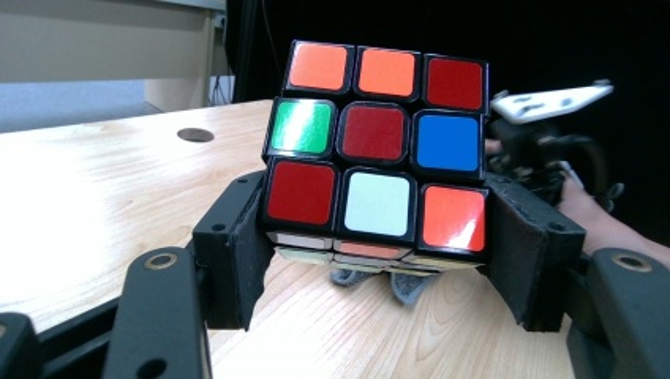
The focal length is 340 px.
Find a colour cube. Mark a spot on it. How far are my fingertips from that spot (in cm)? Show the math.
Where the fingertips would meet: pixel (365, 195), depth: about 11.2 cm
Colour cube: pixel (375, 193), depth: about 8.9 cm
Ahead = object depth - fingertip depth = 8.9 - 11.2 = -2.3 cm
Right of the fingertips: about 0.1 cm
Down from the fingertips: about -0.1 cm
Distance = sqrt(ahead^2 + right^2 + down^2) = sqrt((-2.3)^2 + 0.1^2 + (-0.1)^2) = 2.3 cm
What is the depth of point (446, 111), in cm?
9.4
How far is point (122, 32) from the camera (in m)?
1.42
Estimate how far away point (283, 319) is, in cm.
25.2
